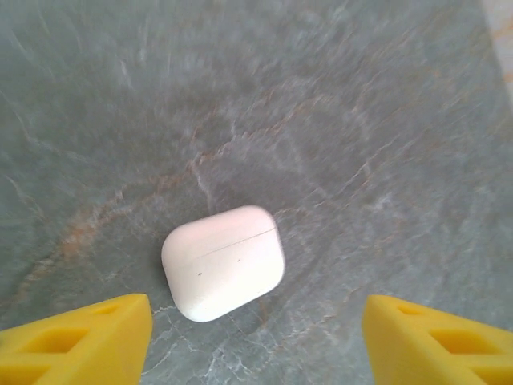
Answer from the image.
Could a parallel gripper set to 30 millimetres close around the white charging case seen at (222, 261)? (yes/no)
no
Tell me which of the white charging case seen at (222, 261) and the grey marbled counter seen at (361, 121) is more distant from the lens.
the grey marbled counter
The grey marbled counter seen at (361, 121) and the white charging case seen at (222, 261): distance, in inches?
approx. 7 inches
